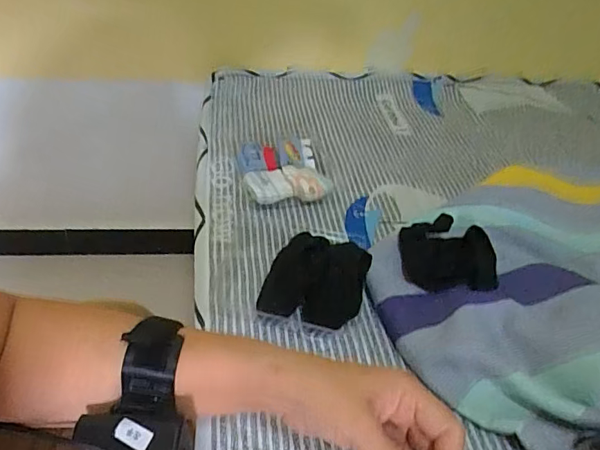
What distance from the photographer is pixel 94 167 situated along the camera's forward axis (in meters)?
0.919

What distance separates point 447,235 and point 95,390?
376 mm

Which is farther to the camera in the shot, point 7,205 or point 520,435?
point 7,205

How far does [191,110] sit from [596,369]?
2.263 ft

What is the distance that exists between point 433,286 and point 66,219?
0.822 meters

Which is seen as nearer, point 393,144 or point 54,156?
point 393,144

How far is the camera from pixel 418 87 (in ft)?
2.780

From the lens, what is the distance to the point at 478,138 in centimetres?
76.7

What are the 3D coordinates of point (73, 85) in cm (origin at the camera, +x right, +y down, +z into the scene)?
(-40.2, -24.7, 77.9)

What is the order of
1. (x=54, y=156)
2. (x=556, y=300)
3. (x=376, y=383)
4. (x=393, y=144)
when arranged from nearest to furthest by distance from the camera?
(x=376, y=383)
(x=556, y=300)
(x=393, y=144)
(x=54, y=156)

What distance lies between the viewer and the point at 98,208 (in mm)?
976

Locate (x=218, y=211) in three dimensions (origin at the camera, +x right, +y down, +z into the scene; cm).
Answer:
(-10.0, -1.6, 54.7)

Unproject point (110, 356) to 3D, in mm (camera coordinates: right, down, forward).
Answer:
(-126, 87, 294)

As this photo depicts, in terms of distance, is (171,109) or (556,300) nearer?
(556,300)

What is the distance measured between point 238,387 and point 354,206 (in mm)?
348

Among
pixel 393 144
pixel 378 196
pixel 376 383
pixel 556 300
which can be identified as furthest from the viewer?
pixel 393 144

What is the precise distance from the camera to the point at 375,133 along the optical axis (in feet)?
2.392

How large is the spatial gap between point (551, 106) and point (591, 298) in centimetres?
55.1

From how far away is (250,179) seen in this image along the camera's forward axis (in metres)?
0.563

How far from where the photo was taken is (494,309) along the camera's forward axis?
455mm

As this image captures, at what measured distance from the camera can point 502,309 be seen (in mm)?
456

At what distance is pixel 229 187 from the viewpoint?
579mm

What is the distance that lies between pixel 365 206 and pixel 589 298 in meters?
0.256
